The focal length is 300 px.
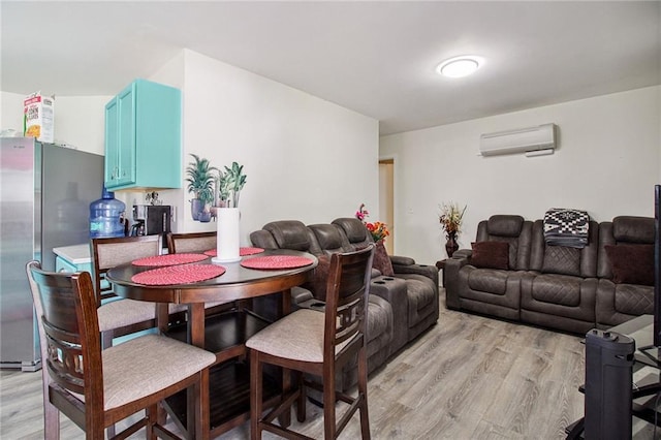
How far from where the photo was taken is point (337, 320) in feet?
4.71

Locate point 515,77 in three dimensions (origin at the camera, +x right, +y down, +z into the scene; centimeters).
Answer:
(187, -143, 304)

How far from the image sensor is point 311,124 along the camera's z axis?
11.7ft

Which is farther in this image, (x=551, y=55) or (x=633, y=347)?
(x=551, y=55)

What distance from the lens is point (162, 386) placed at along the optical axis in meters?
1.11

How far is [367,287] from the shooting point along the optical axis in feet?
4.96

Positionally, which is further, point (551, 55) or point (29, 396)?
point (551, 55)

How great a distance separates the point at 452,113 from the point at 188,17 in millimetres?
3401

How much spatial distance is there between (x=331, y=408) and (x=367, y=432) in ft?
1.45

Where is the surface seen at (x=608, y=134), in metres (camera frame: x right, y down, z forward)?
(3.25, -0.99, 3.52)

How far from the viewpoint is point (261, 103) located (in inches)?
119

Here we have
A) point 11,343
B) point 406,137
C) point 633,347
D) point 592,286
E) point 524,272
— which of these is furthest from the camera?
point 406,137

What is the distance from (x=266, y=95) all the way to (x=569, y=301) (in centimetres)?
365

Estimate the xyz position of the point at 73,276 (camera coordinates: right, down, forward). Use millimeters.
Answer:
(-756, 166, 888)

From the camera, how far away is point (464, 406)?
1.93m

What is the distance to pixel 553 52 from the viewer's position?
8.30ft

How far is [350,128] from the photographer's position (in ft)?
13.5

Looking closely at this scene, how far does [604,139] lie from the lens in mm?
3543

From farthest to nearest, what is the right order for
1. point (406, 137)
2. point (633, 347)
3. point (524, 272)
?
point (406, 137) > point (524, 272) > point (633, 347)

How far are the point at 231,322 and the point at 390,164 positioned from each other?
4683mm

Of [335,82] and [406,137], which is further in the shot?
[406,137]

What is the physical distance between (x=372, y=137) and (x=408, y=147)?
98 centimetres

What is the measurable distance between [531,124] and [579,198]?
113 cm
